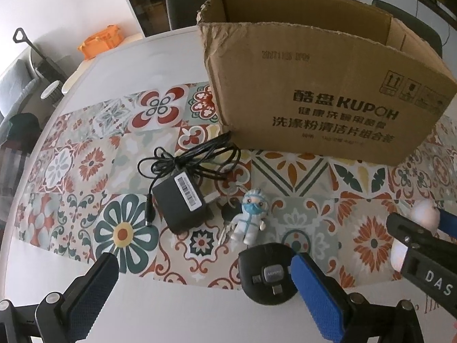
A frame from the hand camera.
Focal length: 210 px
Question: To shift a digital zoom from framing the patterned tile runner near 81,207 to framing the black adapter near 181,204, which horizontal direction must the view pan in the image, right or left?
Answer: right

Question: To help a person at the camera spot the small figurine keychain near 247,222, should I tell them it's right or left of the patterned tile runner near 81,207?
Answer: right

